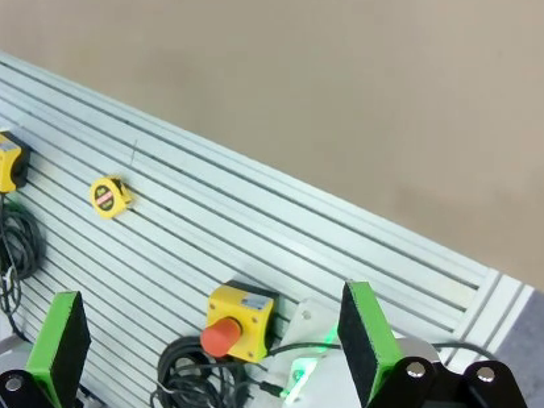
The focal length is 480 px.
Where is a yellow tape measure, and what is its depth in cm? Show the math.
Location: (109, 194)
Edge pixels: (99, 179), (119, 213)
Size in pixels = √((119 − 99)² + (213 − 179)²) = 39 px
Real size ≈ 5.7 cm
Depth = focal length × real size ÷ size in pixels = 480 × 5.7 ÷ 39 = 70.2 cm
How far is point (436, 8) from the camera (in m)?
0.311
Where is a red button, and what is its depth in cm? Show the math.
Location: (219, 336)
Edge pixels: (205, 351), (235, 321)
Size in pixels = √((235 − 205)² + (351 − 321)²) = 42 px
Real size ≈ 4.9 cm
Depth = focal length × real size ÷ size in pixels = 480 × 4.9 ÷ 42 = 56.0 cm
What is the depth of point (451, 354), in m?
0.468
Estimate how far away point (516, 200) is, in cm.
30.3
